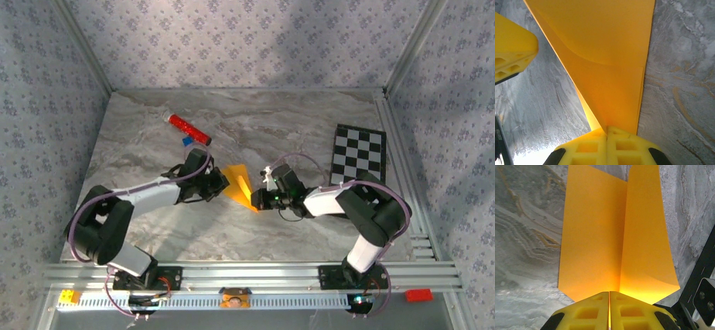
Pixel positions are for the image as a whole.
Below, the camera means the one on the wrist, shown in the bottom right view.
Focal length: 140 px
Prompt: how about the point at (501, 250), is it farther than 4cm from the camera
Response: yes

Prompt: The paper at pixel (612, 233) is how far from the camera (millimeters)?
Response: Close to 129mm.

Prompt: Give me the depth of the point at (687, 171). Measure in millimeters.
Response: It's about 198mm away.

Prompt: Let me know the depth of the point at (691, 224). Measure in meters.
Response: 0.267m.

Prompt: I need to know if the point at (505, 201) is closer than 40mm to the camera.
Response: no

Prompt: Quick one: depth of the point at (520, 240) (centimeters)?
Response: It's about 8.6cm away.

